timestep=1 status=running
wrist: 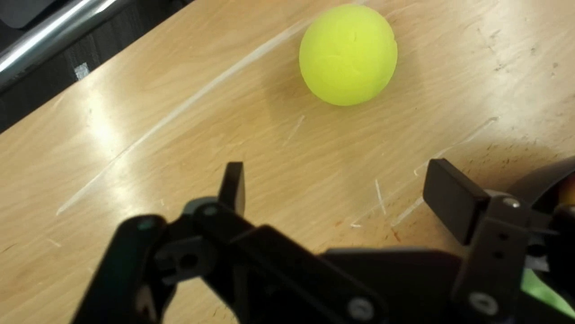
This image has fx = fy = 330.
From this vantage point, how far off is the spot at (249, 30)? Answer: 24.0 cm
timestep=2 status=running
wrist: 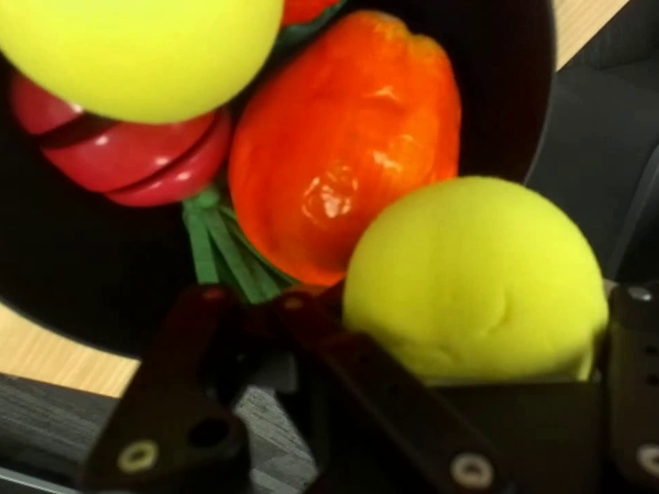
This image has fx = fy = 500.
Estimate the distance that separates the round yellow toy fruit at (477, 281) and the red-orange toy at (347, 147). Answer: 5.2 cm
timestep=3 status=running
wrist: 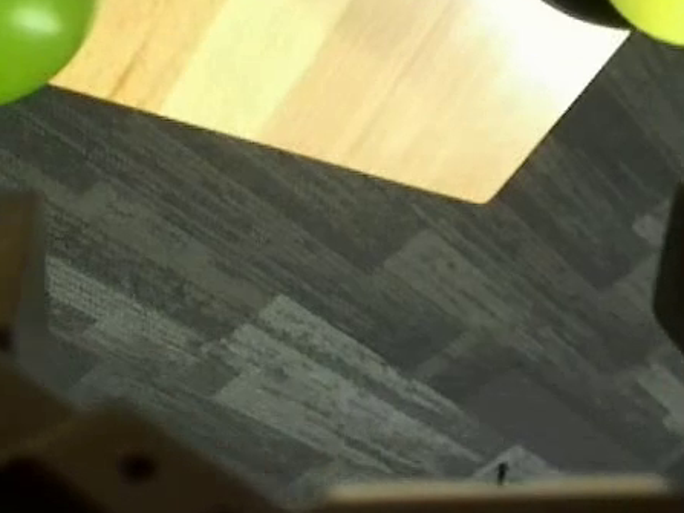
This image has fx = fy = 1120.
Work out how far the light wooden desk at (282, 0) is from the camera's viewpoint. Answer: 36.0 cm
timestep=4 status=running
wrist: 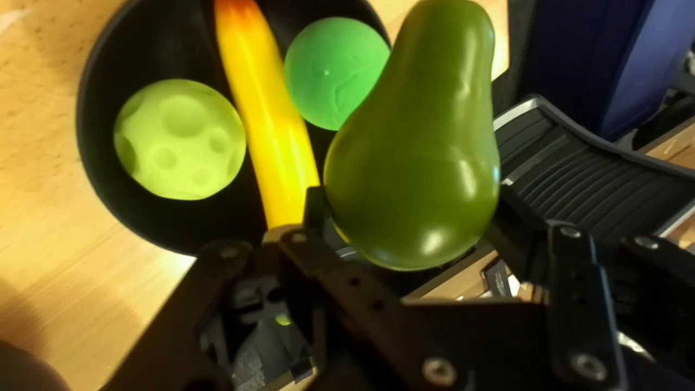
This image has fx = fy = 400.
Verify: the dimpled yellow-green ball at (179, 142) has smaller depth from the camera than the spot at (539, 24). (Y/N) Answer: Y
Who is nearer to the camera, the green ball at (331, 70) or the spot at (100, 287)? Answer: the green ball at (331, 70)
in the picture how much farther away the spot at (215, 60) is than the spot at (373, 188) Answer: 10.0 cm
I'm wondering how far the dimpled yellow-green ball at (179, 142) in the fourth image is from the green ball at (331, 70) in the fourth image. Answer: 8.4 cm
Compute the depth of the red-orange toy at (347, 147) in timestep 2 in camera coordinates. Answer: 13.8 cm
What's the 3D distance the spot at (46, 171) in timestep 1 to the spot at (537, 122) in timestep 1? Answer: 37.0 cm
